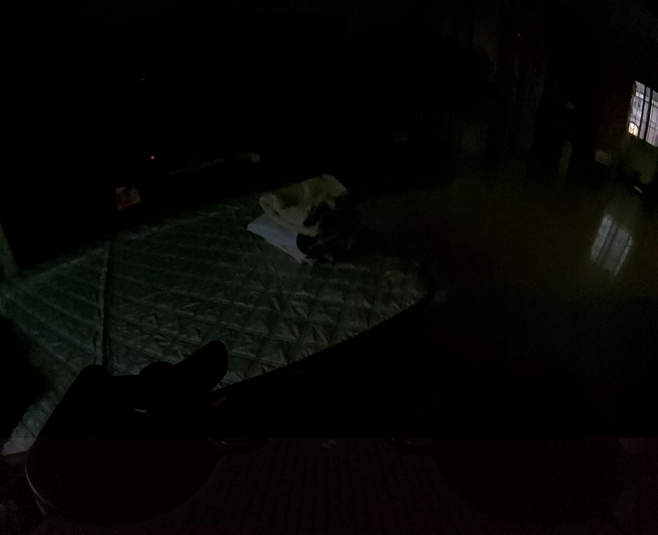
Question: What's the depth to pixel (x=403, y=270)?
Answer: Roughly 64.8 centimeters from the viewpoint.

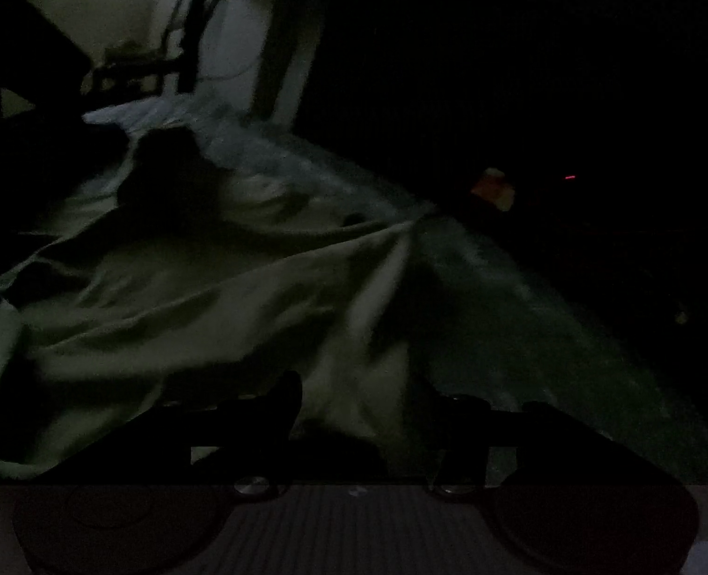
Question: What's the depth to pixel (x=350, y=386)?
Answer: Roughly 19.6 centimeters from the viewpoint.

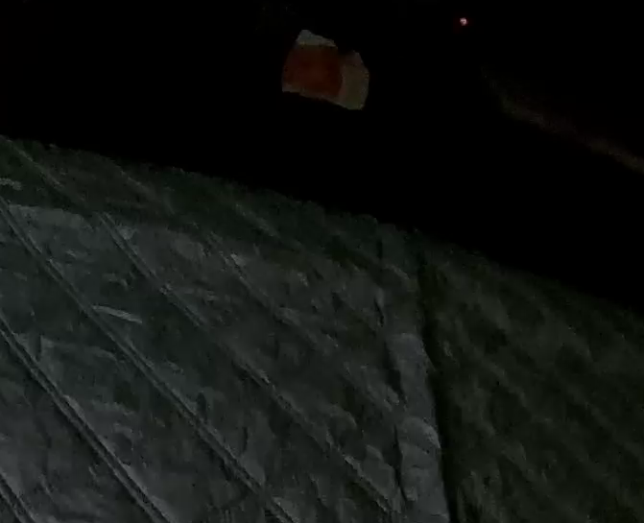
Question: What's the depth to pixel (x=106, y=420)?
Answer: Roughly 31.4 centimeters from the viewpoint.

